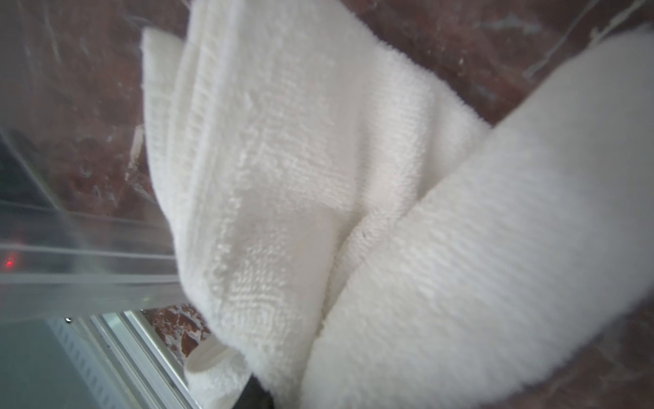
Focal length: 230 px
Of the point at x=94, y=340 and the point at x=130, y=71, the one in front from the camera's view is the point at x=130, y=71.
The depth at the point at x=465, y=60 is 0.097 metres.
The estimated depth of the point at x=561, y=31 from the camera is 0.087 metres.
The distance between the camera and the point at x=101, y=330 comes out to 0.222 metres.
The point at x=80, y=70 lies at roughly 0.184 metres from the camera.
